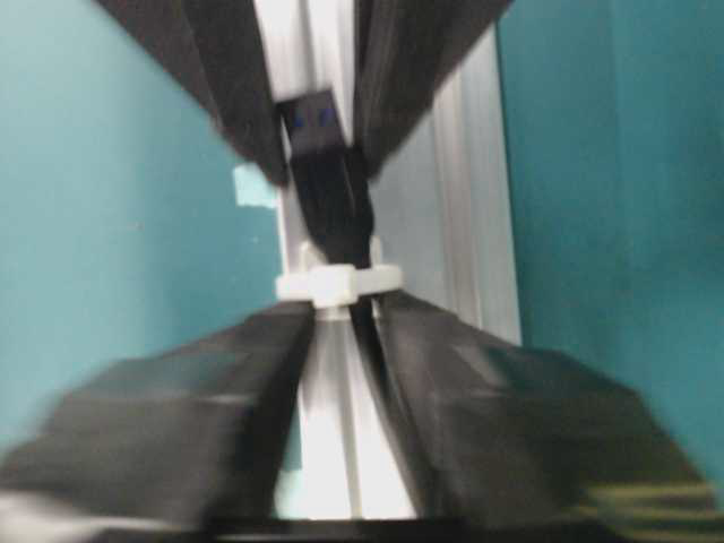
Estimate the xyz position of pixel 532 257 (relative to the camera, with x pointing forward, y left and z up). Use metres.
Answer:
(0.217, -0.052, 0.007)

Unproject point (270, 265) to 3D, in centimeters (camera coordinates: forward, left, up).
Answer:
(21.2, 2.5, 0.5)

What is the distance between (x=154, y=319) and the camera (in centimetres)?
21.1

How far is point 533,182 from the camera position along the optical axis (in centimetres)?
21.6

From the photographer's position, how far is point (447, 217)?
19.1 centimetres

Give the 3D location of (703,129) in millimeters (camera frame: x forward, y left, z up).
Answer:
(218, -103, 45)

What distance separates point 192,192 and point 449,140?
74mm

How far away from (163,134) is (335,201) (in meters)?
0.077

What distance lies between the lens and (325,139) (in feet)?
0.505

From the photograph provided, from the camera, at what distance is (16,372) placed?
0.209m

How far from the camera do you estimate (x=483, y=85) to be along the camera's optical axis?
0.621 ft

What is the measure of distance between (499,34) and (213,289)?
0.111 m

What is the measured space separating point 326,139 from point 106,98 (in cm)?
8.6

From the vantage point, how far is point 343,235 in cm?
15.7

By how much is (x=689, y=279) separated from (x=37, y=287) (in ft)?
0.626

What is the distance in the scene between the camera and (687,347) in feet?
0.728

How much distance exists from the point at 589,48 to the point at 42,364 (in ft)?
0.600

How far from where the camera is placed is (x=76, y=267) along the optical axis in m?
0.209
